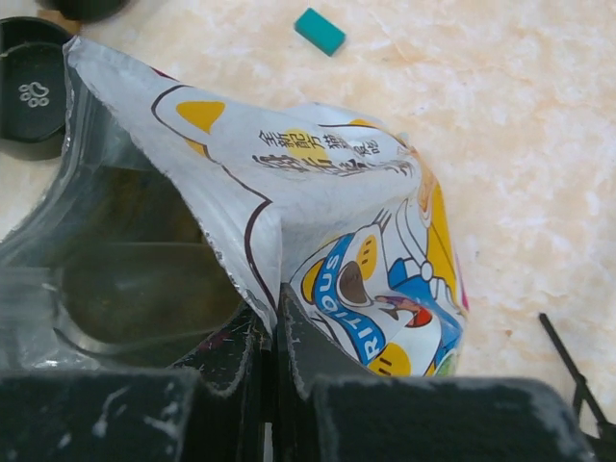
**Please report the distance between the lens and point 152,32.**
Point 152,32 sits about 43.5 cm away.

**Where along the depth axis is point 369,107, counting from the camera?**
I'd say 43.8 cm.

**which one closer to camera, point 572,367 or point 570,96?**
I'd say point 572,367.

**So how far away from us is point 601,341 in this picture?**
The camera is 41.6 cm from point 601,341.

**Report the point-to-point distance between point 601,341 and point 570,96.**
Close to 25.4 cm.

